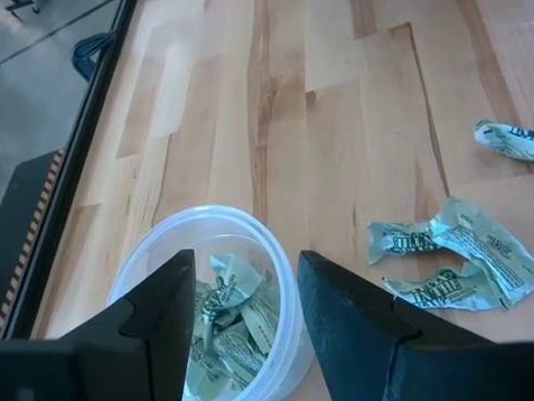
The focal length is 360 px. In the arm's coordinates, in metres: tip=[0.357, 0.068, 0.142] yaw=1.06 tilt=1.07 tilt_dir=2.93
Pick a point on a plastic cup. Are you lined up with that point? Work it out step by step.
Plastic cup: at (215, 229)
Going straight down, the gripper lands at: (347, 362)
Offset right in the image ≈ -0.040 m
Offset up in the image ≈ 0.055 m
Image right, in the arm's axes = (cos(yaw), sin(yaw)) = (cos(1.06), sin(1.06)) = (0.489, 0.872)
Image up, in the arm's axes = (-sin(yaw), cos(yaw)) = (-0.872, 0.489)
Move = offset right × image right + offset up × image up = -0.040 × (0.489, 0.872) + 0.055 × (-0.872, 0.489) = (-0.068, -0.008) m
Goal = tip + move = (0.357, 0.068) + (-0.068, -0.008) = (0.289, 0.060) m
Length of the move = √((-0.068)² + (-0.008)²) = 0.068 m
Lined up (within 0.02 m)? 0.068 ≥ 0.02, so no
